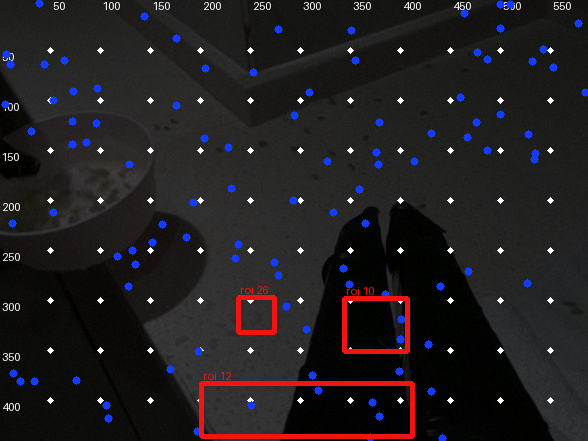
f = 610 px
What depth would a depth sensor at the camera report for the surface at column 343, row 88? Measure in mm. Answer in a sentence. The surface at column 343, row 88 lies at roughly 626 millimetres from the camera.
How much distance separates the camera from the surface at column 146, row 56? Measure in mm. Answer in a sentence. The z-distance from the camera to the surface at column 146, row 56 is 712 millimetres.
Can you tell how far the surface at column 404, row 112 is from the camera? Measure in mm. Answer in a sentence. Measured from the camera, the surface at column 404, row 112 is 591 millimetres away.
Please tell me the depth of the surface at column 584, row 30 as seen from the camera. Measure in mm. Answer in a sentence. The image puts the surface at column 584, row 30 at a depth of 692 millimetres.
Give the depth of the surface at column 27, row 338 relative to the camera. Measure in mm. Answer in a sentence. Looking through the camera, the surface at column 27, row 338 is about 622 millimetres away.
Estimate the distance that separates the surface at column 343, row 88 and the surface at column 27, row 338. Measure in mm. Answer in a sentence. The surface at column 27, row 338 lies at a distance from the surface at column 343, row 88 of about 402 millimetres.
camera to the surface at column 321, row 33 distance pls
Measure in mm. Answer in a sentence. Relative to the camera, the surface at column 321, row 33 sits at a depth of 595 millimetres.
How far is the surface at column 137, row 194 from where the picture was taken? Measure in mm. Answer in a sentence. Measured from the camera, the surface at column 137, row 194 is 392 millimetres away.
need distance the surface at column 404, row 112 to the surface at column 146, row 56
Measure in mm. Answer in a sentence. The distance from the surface at column 404, row 112 to the surface at column 146, row 56 is 308 millimetres.
